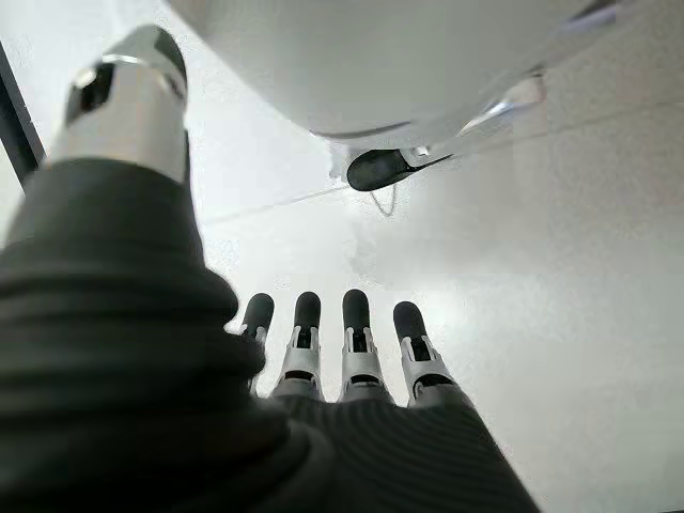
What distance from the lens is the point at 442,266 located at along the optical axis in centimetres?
57.8

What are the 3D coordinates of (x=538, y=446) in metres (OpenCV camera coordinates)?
(0.456, 0.382, 0.649)

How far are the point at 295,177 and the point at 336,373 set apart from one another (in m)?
0.397

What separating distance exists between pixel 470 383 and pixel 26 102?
976 millimetres

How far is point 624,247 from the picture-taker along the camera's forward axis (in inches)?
20.58

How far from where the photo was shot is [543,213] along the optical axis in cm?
52.9

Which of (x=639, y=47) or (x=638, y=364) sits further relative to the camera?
(x=638, y=364)

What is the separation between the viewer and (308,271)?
609mm

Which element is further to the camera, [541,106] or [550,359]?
[550,359]

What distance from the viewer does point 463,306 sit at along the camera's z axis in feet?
1.940

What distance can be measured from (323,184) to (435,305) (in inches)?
12.07

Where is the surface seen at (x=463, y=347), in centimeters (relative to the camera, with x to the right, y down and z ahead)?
(28.4, 16.9, 61.2)

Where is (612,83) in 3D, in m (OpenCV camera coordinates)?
(0.440, -0.261, 0.460)

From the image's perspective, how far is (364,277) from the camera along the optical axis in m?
0.599

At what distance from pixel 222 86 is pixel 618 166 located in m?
0.653

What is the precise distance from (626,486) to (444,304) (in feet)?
1.927

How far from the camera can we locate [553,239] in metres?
0.538

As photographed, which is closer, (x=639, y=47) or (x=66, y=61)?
(x=639, y=47)

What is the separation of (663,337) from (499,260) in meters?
0.327

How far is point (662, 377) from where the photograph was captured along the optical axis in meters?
0.575

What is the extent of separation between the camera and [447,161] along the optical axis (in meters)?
0.528
